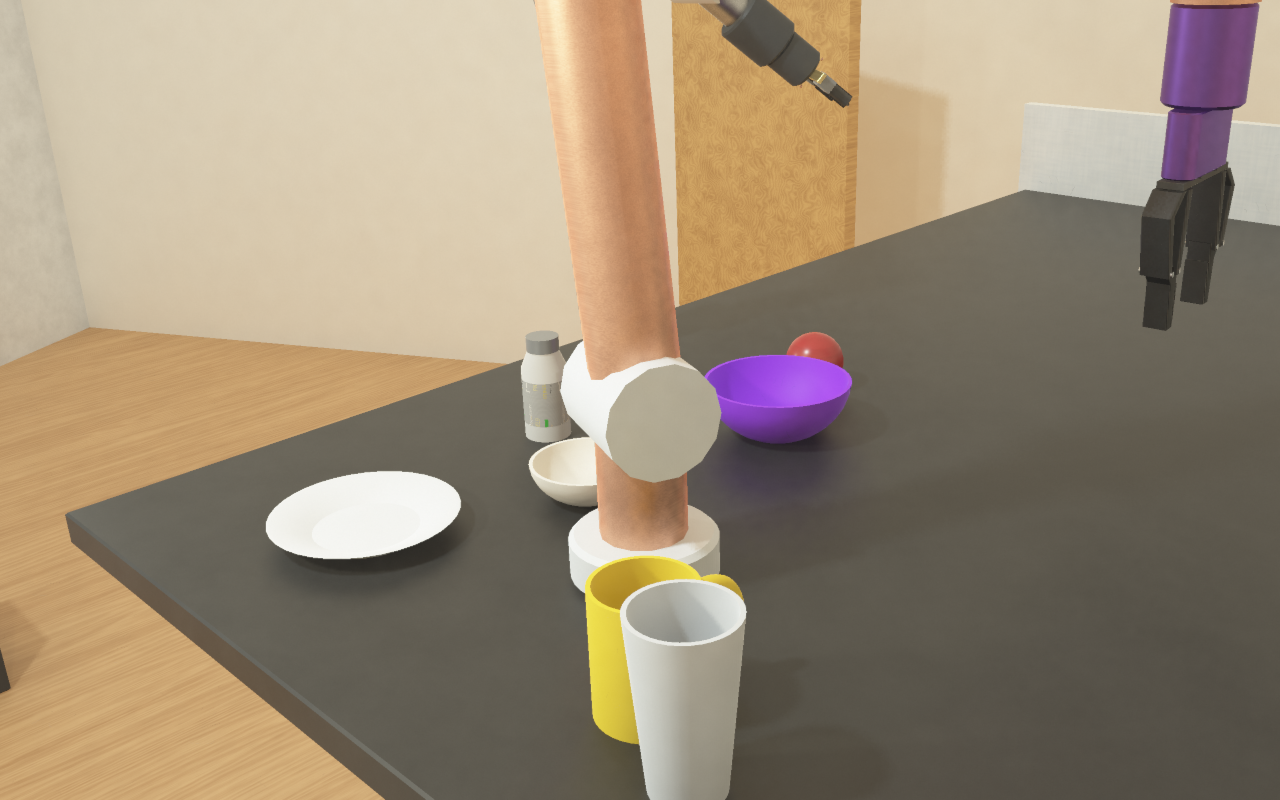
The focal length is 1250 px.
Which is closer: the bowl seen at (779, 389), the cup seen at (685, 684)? the cup
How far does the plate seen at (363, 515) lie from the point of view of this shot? about 101.0 cm
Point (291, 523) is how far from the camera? about 98.5 cm
